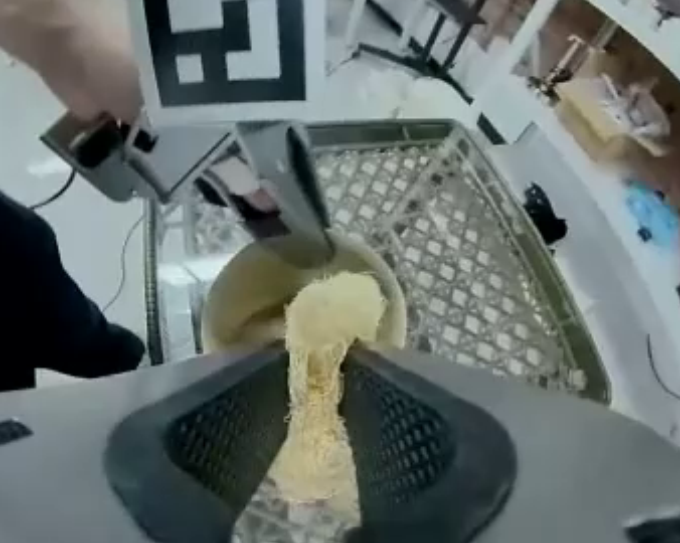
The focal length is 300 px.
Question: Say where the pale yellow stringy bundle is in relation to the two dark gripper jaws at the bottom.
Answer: Between the two jaws

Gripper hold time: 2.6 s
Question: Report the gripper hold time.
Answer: 2.6 s

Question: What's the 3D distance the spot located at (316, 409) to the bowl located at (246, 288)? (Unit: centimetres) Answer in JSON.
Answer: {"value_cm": 10.8}

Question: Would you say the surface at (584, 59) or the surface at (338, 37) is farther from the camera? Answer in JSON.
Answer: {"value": "surface at (338, 37)"}

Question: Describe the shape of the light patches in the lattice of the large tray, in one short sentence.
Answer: The light patches are diamond-shaped.

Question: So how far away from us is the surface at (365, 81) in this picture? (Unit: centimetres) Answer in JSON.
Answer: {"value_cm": 144.2}

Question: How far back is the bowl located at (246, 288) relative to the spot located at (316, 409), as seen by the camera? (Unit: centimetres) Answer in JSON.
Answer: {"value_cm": 8.6}

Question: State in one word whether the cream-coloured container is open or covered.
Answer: Open

